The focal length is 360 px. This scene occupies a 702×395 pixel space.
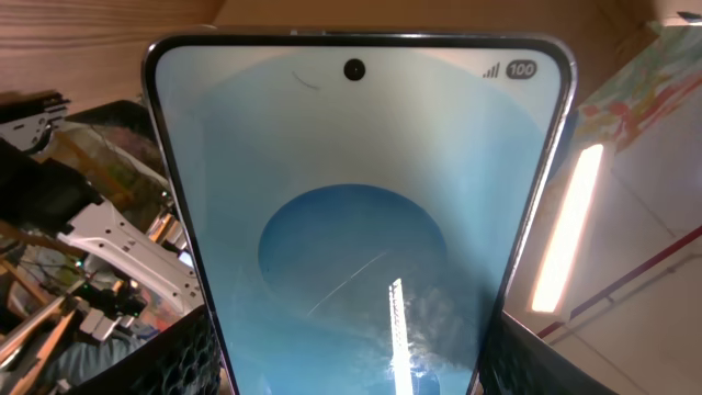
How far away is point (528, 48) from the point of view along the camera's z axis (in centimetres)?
5.5

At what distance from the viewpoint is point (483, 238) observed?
0.07 metres

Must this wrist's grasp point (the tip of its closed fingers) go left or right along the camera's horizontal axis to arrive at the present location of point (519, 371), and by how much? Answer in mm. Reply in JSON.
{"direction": "right", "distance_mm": 35}

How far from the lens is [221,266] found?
0.08 metres

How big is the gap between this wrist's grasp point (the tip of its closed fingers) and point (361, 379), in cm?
1.6

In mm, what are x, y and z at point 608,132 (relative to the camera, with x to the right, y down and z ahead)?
(1908, -493, 2617)

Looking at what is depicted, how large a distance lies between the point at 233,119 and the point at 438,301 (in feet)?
0.19

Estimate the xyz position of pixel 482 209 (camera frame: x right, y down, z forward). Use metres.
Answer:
(0.026, 0.002, 0.070)

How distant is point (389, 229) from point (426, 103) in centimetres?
2.6

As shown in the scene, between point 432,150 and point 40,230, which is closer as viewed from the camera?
point 432,150

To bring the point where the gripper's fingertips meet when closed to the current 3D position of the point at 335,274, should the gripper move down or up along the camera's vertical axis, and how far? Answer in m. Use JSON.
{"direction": "up", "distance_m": 0.017}

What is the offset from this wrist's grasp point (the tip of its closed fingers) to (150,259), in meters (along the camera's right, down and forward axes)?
(-0.262, 0.046, 0.367)

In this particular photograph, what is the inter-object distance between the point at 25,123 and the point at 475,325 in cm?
60.9

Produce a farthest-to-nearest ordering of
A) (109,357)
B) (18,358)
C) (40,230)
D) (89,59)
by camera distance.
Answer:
1. (109,357)
2. (18,358)
3. (89,59)
4. (40,230)

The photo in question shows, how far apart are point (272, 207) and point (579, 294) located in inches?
125.45

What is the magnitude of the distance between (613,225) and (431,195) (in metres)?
3.13

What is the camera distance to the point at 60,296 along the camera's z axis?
1.40 metres

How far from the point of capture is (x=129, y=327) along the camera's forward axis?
4.881 feet

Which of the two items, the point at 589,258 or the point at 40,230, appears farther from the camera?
the point at 589,258

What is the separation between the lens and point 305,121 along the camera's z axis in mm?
62

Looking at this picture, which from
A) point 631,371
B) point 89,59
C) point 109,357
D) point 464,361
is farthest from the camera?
point 631,371

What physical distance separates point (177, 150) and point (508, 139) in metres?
0.06

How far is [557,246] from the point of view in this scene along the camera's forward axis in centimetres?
256.9

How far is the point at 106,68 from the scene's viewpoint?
1.895 feet

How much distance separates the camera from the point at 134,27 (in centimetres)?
56.4

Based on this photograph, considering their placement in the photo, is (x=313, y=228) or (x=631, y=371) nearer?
(x=313, y=228)

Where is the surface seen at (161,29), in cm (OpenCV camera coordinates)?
(-34.4, -30.7, 63.7)
